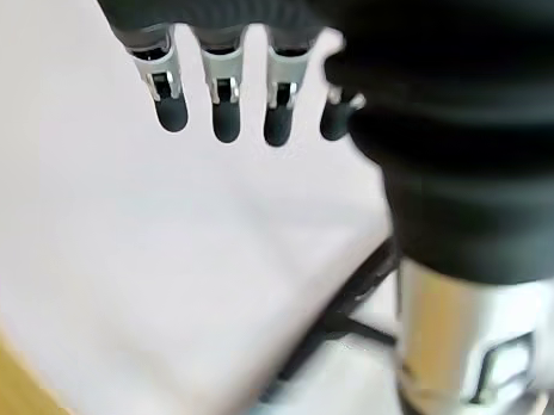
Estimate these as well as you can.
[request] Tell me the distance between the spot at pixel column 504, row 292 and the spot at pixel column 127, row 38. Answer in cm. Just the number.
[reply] 11.7
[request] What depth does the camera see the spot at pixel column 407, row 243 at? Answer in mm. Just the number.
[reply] 71
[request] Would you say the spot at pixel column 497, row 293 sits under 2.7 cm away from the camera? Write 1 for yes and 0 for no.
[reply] 0
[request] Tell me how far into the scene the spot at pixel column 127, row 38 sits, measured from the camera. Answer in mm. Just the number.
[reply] 111
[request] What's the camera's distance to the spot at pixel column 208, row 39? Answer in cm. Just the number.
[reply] 11.7
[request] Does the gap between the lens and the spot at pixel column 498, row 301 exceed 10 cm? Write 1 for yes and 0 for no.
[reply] 0
